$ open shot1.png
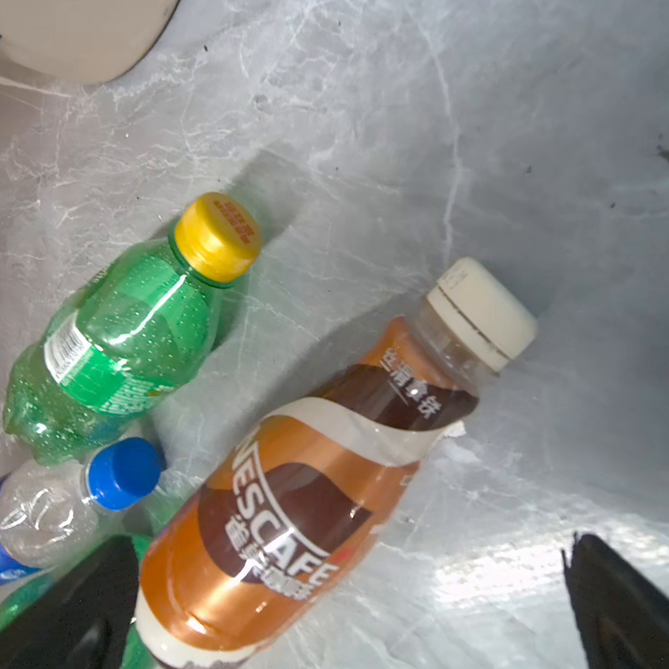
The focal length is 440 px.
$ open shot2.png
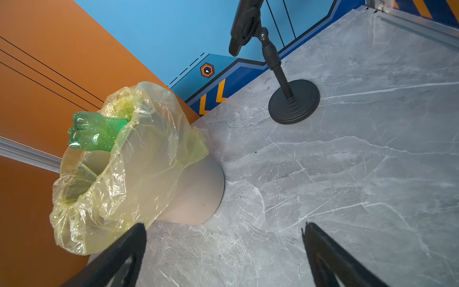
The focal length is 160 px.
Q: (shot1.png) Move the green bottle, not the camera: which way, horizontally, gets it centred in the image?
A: right
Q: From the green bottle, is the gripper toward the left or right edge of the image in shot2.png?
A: right
